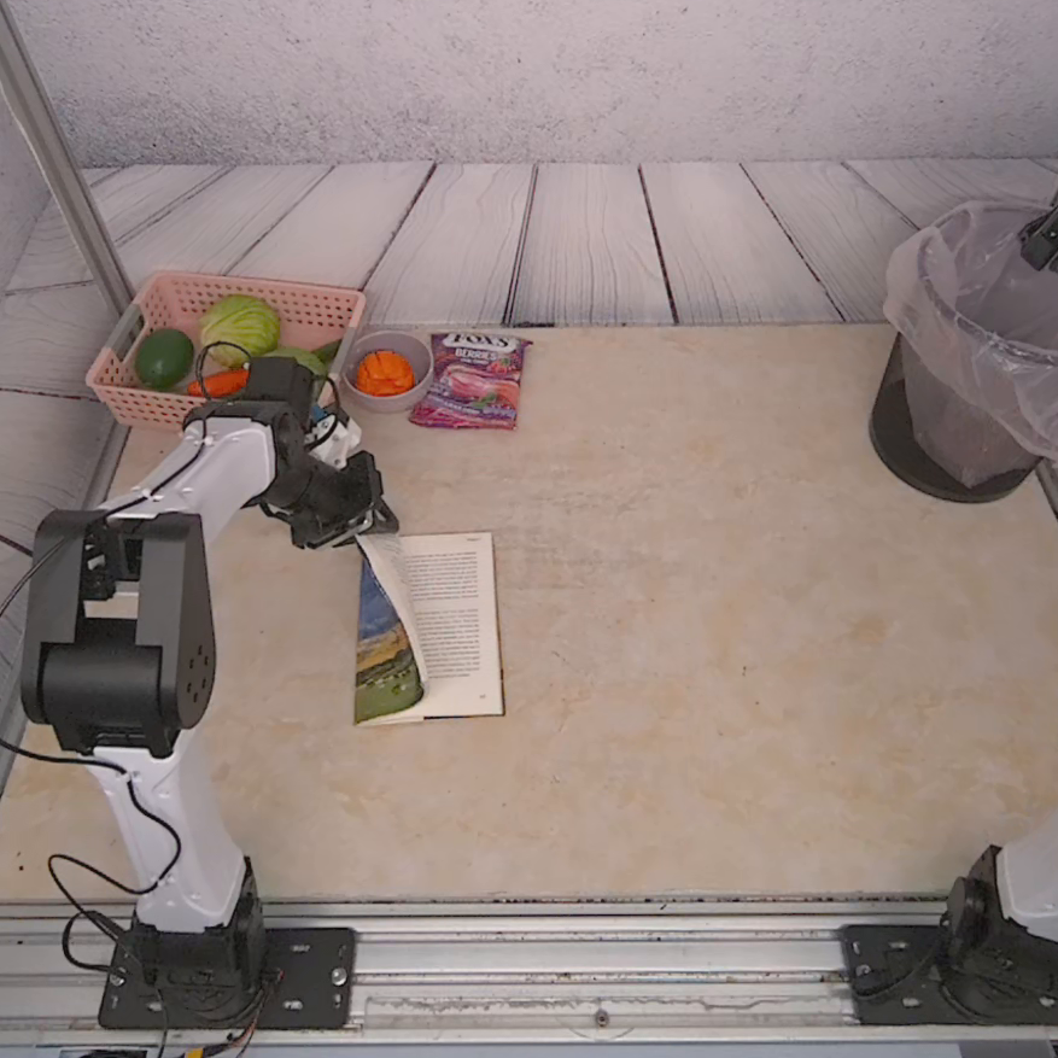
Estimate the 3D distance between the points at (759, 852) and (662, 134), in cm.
74.8
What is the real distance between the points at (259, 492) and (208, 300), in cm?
58.8
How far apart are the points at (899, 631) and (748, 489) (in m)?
0.22
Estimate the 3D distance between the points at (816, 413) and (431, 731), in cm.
60.7
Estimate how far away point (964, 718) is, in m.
0.89
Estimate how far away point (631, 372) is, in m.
1.19
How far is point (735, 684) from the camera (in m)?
0.92
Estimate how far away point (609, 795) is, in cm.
84.7
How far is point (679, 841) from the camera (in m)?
0.82
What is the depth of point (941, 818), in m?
0.83
